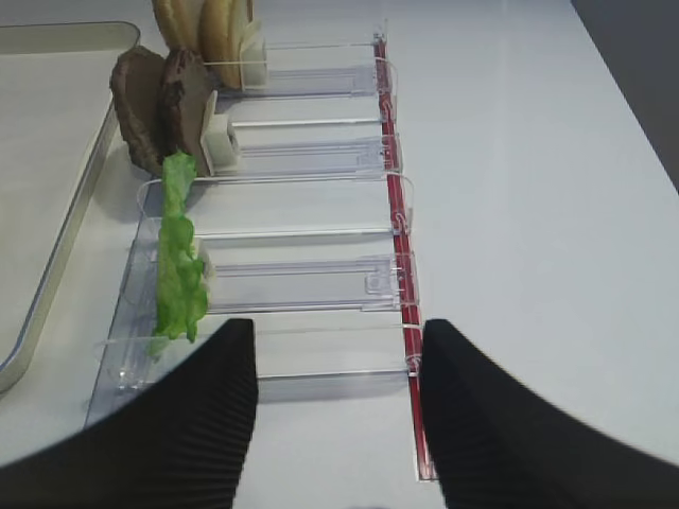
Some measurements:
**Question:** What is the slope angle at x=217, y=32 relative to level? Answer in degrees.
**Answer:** 74

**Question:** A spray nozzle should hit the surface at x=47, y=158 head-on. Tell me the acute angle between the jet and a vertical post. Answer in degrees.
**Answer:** 1

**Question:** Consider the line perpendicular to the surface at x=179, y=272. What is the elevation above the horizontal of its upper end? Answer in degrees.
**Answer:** 24

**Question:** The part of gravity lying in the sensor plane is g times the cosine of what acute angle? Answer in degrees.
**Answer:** 54

